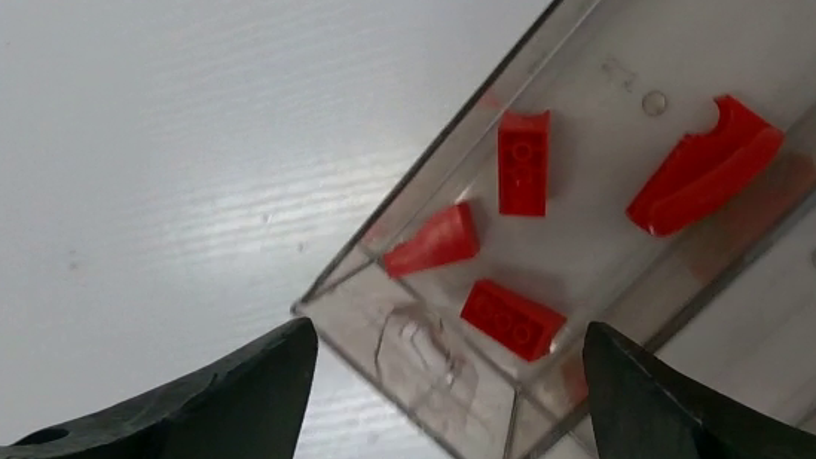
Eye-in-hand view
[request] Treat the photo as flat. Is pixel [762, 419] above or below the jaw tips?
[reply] Below.
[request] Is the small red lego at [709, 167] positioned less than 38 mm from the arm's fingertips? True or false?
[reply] False.
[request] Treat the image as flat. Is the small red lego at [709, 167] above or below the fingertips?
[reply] Above.
